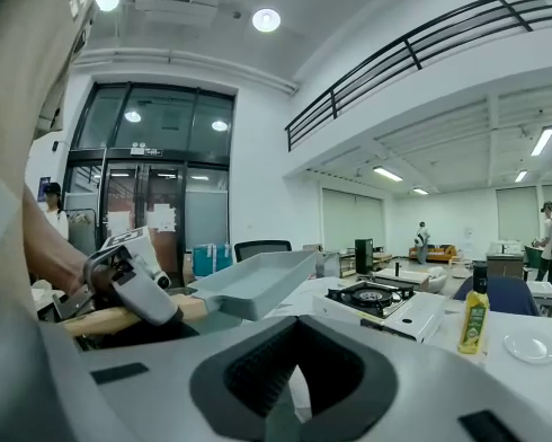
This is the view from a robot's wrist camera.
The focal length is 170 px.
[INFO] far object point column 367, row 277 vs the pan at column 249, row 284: point column 367, row 277
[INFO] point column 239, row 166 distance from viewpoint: 3.55 m
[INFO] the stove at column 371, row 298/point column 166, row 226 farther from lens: point column 166, row 226
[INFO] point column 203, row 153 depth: 3.46 m
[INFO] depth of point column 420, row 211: 4.80 m
